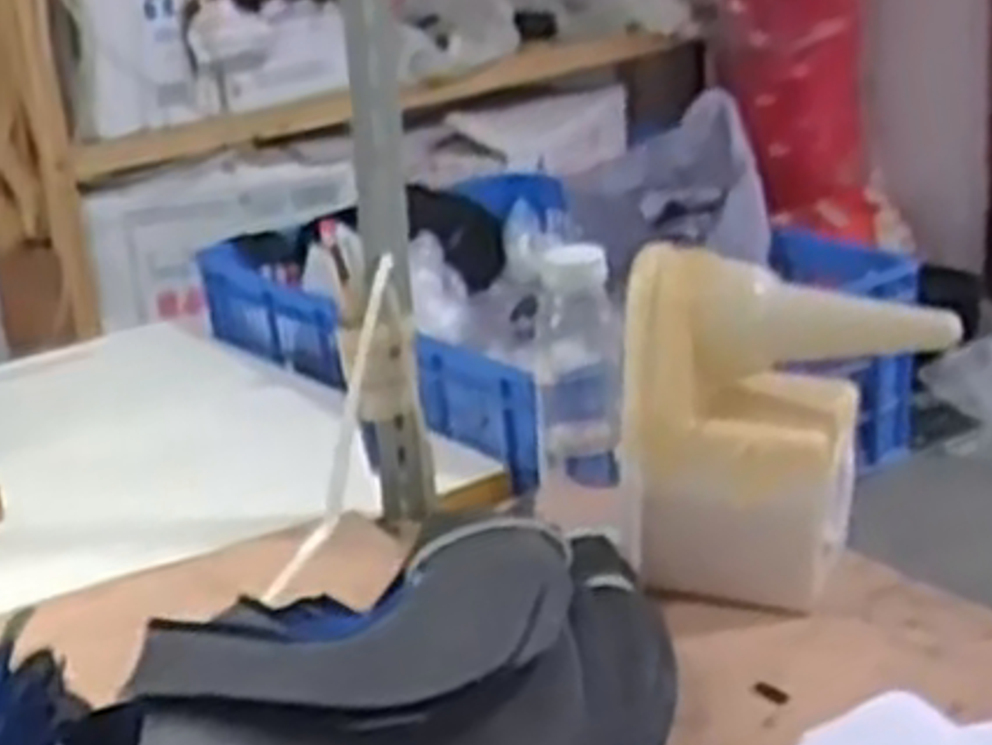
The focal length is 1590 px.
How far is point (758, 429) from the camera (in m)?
0.92
